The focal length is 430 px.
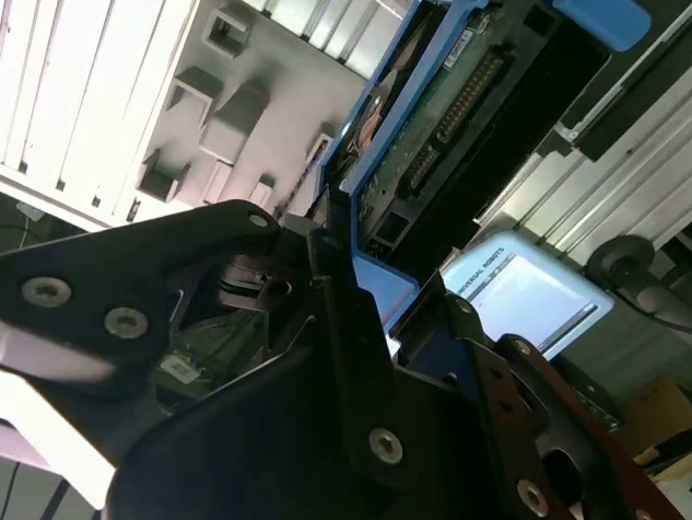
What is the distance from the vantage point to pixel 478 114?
11.4cm

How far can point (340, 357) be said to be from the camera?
0.08 metres

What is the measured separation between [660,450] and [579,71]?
7.545 ft

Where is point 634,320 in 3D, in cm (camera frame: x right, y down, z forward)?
(111.5, 23.2, 165.7)

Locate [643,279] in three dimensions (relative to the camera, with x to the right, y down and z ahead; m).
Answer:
(0.356, 0.024, 0.513)

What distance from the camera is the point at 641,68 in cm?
26.5

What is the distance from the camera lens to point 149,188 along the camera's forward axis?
446 millimetres

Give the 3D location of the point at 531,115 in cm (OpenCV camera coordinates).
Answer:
(4.8, -3.7, 11.1)

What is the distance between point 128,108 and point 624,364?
2032mm

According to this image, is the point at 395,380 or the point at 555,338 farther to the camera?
the point at 555,338

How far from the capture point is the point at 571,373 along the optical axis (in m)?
1.79

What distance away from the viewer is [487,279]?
522 millimetres

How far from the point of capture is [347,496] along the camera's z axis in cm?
6.4

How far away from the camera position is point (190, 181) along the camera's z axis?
474mm

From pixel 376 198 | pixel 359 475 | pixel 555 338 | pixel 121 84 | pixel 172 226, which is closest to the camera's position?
pixel 359 475

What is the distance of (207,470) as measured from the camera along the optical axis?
2.33 inches

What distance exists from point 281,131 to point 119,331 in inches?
16.00

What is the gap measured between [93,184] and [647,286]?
0.65 m

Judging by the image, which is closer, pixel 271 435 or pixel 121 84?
pixel 271 435

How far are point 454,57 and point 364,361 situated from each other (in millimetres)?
94

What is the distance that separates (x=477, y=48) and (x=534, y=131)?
27mm

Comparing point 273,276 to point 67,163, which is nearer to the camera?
point 273,276

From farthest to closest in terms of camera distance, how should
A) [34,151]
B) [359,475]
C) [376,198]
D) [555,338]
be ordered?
[555,338] → [34,151] → [376,198] → [359,475]
